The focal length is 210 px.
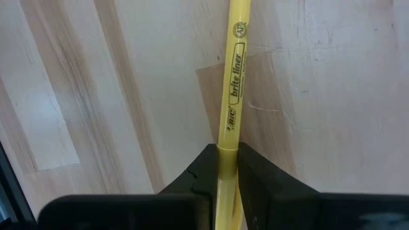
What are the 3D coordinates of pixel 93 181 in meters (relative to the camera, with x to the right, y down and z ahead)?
(-0.073, 0.043, 0.136)

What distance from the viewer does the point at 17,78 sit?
12.9 cm

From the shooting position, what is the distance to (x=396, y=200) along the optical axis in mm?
36

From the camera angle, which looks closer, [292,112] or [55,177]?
[292,112]

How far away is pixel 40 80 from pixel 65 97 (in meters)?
0.019

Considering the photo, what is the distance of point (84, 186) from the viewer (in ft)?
0.452

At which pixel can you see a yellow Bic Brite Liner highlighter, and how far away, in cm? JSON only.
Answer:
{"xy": [233, 76], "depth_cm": 9.8}

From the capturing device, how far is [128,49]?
0.371 ft

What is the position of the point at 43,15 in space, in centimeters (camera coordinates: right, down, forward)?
(-9.2, -5.7, 11.7)

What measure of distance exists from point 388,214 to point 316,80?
7.7 centimetres

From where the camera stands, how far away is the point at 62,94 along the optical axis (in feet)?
0.412

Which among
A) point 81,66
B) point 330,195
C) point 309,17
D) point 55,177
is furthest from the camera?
point 55,177

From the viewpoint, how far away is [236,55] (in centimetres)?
9.7

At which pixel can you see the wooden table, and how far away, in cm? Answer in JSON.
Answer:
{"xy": [96, 96], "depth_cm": 12.2}

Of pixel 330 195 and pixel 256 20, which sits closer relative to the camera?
pixel 330 195

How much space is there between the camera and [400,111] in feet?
0.323

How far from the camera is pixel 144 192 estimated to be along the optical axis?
0.430ft

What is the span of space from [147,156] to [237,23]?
0.290 feet

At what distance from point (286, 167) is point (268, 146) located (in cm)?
1.6
